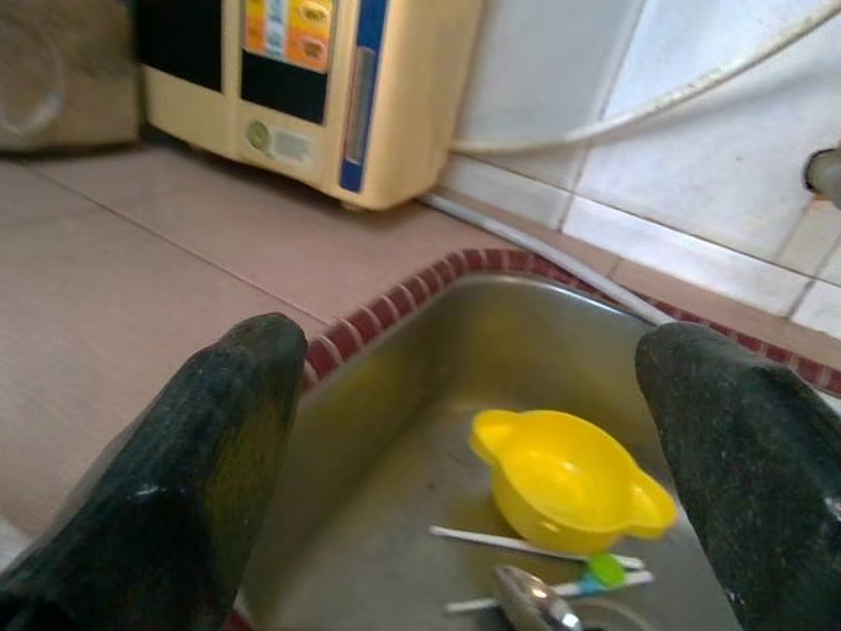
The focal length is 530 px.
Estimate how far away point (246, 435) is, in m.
0.071
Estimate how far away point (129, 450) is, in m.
0.058
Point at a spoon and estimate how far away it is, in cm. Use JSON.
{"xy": [532, 606], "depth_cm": 31.2}
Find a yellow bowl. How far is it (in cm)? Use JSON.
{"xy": [565, 480], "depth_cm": 37.0}
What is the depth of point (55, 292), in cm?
24.3
